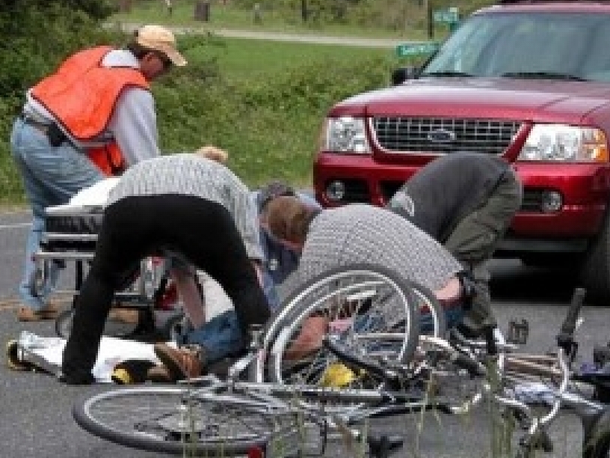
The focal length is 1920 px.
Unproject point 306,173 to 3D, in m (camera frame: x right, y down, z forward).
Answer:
(0.01, -0.64, 22.47)

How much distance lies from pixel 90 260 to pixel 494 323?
2.53 meters

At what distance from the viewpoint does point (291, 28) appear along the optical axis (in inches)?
2230

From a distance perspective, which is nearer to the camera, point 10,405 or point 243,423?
point 243,423

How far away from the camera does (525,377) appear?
803cm

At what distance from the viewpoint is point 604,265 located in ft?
38.4

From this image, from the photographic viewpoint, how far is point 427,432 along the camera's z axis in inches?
321

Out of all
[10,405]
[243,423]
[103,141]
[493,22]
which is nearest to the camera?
[243,423]

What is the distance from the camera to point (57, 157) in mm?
10553

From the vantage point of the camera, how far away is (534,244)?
11.6m

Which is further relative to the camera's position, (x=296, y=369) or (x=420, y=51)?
(x=420, y=51)

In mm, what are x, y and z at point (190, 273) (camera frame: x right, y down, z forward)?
(-560, 218, 9409)

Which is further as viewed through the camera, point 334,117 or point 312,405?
point 334,117

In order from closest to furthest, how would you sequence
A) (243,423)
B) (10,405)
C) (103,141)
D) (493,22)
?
(243,423) → (10,405) → (103,141) → (493,22)

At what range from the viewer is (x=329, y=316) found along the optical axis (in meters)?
8.09

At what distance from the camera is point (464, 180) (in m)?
9.64

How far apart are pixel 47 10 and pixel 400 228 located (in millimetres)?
18062

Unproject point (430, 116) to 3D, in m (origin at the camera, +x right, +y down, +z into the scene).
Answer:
(0.78, -0.69, 11.81)

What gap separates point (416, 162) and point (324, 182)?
70 centimetres

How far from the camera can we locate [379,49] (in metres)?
44.8

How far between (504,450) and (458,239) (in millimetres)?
4055

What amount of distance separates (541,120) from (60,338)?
11.2 feet

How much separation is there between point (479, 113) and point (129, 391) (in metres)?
4.58
